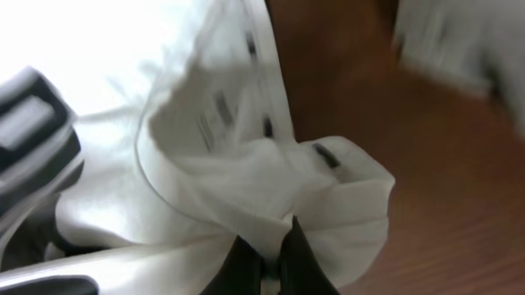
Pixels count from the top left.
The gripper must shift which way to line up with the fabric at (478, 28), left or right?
right
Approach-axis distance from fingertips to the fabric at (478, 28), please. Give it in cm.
7.3 cm
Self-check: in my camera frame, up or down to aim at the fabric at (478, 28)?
up
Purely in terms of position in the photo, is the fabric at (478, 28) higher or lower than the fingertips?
higher
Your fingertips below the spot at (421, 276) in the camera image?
no
